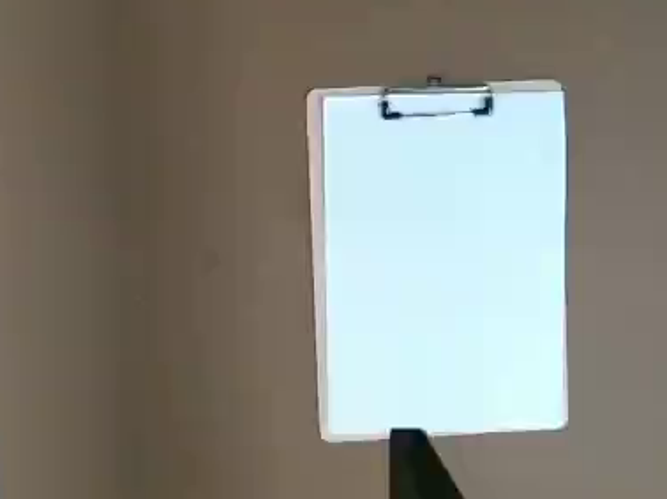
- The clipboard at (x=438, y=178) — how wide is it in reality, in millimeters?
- I'd estimate 223 mm.
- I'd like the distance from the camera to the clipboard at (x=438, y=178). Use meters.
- About 0.598 m.
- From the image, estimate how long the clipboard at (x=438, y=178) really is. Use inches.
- That's around 12.4 in.
